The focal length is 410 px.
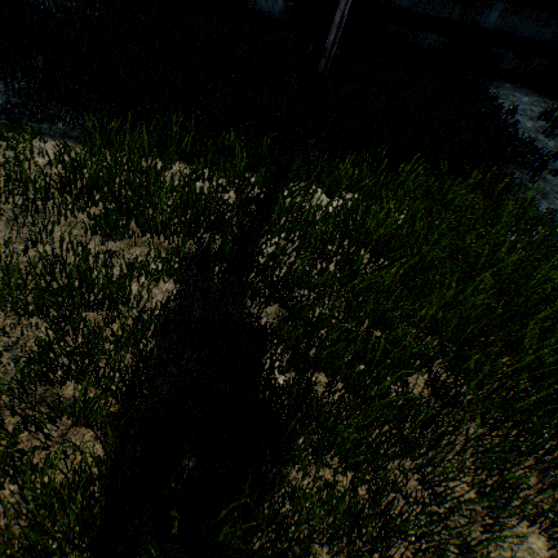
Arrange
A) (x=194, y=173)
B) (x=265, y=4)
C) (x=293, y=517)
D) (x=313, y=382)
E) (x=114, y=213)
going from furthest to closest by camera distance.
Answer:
1. (x=265, y=4)
2. (x=194, y=173)
3. (x=114, y=213)
4. (x=313, y=382)
5. (x=293, y=517)

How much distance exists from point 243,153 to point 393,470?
13.7ft

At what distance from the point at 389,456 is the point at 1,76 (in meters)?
7.72

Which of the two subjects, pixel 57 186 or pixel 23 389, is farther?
pixel 57 186

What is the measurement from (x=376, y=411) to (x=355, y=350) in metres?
0.50

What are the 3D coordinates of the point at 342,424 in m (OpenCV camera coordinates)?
(0.51, 1.22, 3.64)

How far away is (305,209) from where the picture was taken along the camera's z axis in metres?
5.30

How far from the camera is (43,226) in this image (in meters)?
4.13

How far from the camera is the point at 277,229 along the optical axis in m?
5.03

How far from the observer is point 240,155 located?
565cm

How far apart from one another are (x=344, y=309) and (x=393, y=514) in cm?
184

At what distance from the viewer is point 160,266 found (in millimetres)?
4353

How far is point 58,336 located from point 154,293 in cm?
107

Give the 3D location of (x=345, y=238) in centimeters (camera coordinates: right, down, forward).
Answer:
(81, -53, 543)

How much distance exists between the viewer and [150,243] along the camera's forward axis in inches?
167

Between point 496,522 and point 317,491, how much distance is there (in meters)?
1.52

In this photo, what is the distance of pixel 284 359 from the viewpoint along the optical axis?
13.1 ft

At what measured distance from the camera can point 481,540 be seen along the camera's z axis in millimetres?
3151

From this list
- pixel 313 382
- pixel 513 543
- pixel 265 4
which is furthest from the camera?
pixel 265 4

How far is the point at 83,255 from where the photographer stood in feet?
13.2

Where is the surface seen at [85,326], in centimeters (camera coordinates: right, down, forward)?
(-176, 42, 358)

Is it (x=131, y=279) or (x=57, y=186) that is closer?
(x=131, y=279)

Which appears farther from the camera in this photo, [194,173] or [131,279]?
[194,173]
